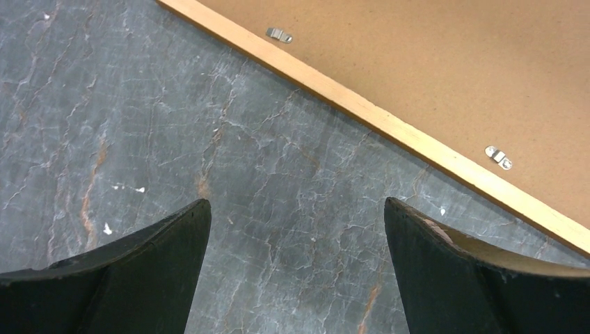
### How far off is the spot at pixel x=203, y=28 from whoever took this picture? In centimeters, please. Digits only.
25.1

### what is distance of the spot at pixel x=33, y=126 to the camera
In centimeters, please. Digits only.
27.6

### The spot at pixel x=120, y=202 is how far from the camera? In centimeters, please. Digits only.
26.6

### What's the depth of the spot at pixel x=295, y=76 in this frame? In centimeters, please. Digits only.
23.5

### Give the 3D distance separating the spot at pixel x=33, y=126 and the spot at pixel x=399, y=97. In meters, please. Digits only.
0.328

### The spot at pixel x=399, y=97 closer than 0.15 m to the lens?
no

